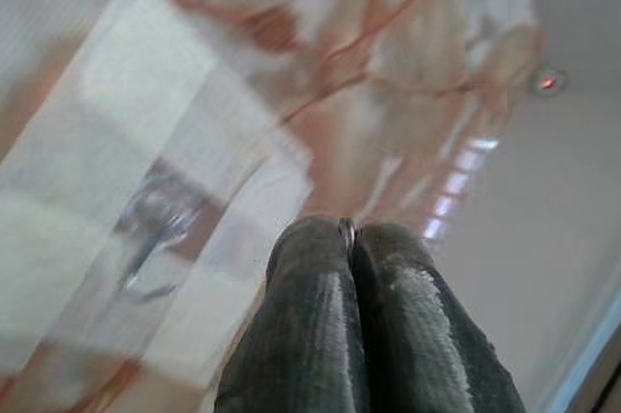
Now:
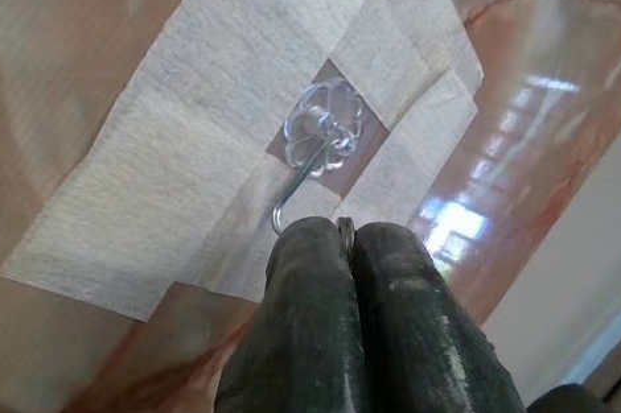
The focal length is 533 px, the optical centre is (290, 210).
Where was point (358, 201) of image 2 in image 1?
[210, 264]
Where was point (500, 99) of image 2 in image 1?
[334, 174]
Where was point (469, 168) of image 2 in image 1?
hidden
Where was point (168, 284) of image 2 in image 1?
[36, 342]
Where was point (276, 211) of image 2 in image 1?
[131, 278]
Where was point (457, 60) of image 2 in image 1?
[282, 147]
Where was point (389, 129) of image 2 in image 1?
[226, 206]
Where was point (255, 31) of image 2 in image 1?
[89, 144]
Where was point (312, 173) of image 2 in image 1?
[159, 245]
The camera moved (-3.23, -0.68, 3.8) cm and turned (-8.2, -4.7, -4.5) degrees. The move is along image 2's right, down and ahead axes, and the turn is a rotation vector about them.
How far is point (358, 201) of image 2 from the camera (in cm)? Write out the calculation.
In image 1: (210, 264)
Lens distortion: small
With the camera's turn undone = (210, 264) rotated by (8.2, 4.7, 4.5) degrees = (254, 183)
Shift in x = 254 - 358 = -104 px
Pixels from centre = 254 - 290 = -36 px
Depth = (focal length * move right - pixels from centre * move ahead) / shift = (533 * (-3.23) - (-36) * 3.8) / (-104) = (-1721.59 - (-136.8)) / (-104) = -1584.79 / (-104) = 15.2 cm
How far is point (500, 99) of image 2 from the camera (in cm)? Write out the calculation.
In image 1: (334, 174)
Lens distortion: small
With the camera's turn undone = (334, 174) rotated by (8.2, 4.7, 4.5) degrees = (386, 101)
Shift in x = 386 - 500 = -114 px
Pixels from centre = 386 - 290 = 96 px
Depth = (focal length * move right - pixels from centre * move ahead) / shift = (533 * (-3.23) - 96 * 3.8) / (-114) = (-1721.59 - 364.8) / (-114) = -2086.39 / (-114) = 18.3 cm
